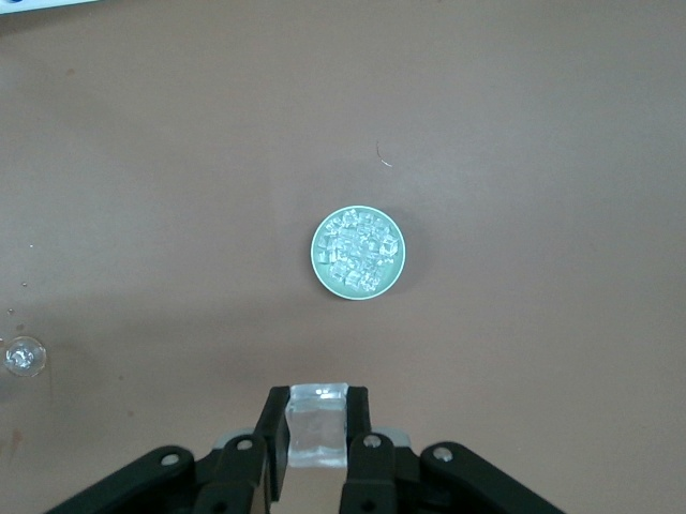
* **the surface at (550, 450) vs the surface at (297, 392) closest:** The surface at (297, 392).
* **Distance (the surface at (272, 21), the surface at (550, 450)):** 80.0 centimeters.
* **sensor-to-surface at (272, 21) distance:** 62.5 centimeters.
